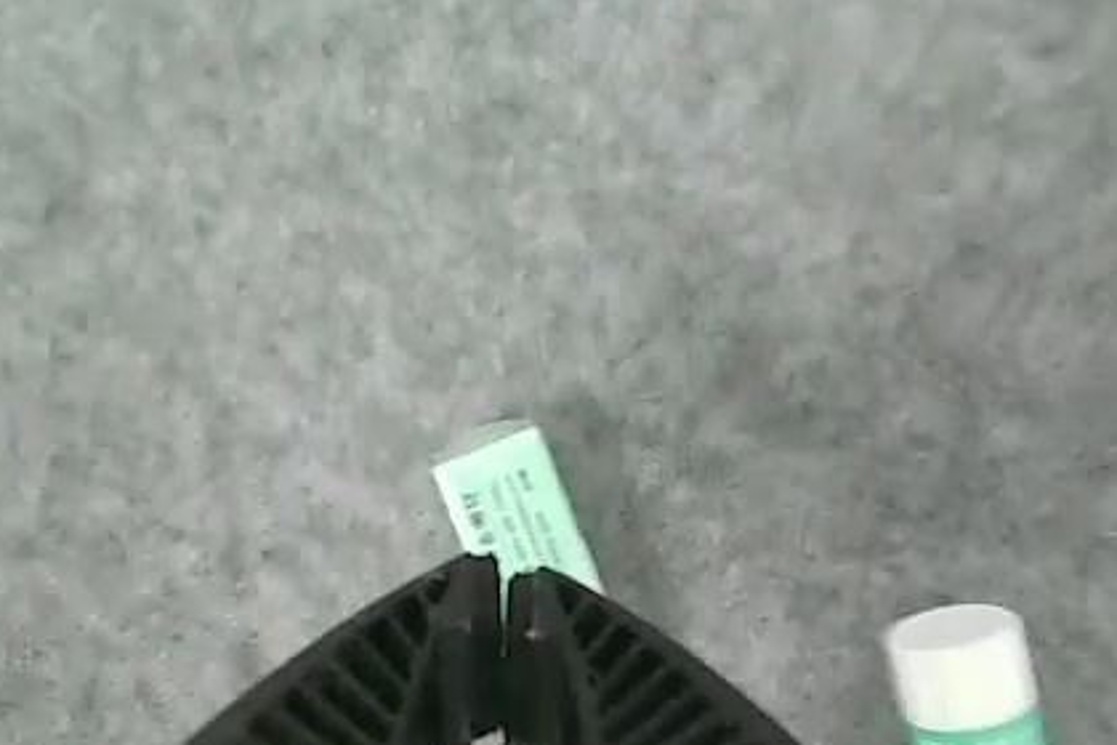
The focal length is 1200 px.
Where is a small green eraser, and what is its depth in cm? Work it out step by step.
Pixel: (498, 480)
Edges: (461, 539), (567, 497)
Span in the image = √((567 − 461)² + (539 − 497)²) = 114 px
Physical span ≈ 1.6 cm
Distance from the camera = focal length × physical span ÷ span in the image = 1200 × 1.6 ÷ 114 = 16.8 cm
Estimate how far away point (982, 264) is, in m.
0.188
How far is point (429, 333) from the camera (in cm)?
17.9
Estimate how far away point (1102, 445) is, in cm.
19.2
